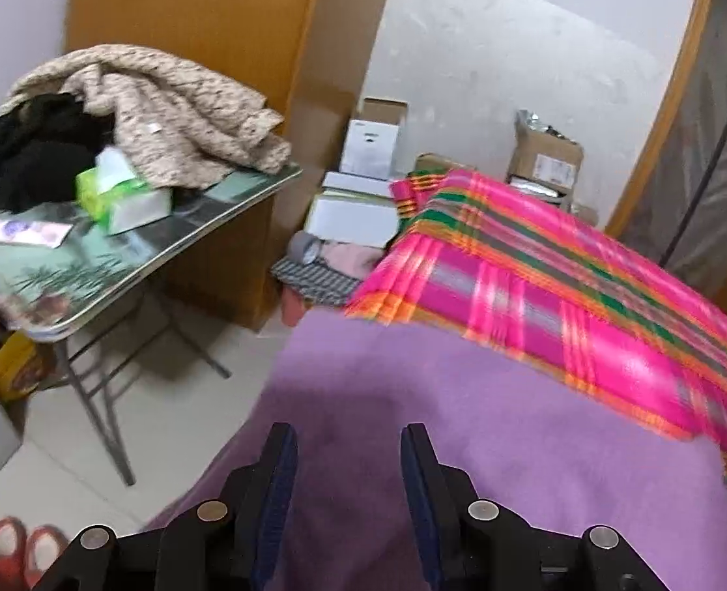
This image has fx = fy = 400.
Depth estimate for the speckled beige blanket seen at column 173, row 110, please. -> Roughly 55.3 cm.
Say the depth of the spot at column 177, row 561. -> It's about 5.6 cm away.
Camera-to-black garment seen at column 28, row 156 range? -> Somewhere near 40.7 cm.
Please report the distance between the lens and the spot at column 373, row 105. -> 124.6 cm.
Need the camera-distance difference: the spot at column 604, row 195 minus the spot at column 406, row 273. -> by 88.5 cm
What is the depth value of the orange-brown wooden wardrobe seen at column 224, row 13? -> 68.6 cm or so.
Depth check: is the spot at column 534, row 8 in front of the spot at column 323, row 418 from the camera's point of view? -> No.
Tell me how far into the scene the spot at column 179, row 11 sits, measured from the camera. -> 69.3 cm or so.
